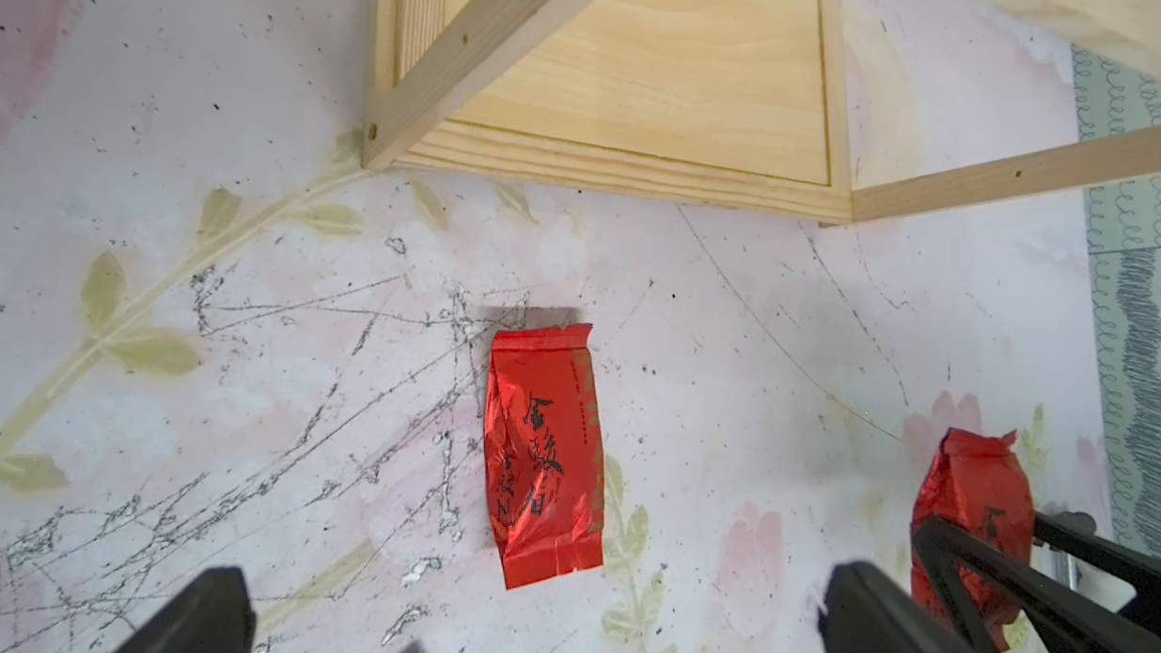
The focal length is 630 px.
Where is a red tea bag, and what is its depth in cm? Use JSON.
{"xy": [545, 456], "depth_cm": 27.3}
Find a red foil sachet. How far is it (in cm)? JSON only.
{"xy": [978, 490], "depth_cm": 26.7}
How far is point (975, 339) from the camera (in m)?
0.492
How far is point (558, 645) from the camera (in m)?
0.294
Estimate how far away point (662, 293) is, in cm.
34.6
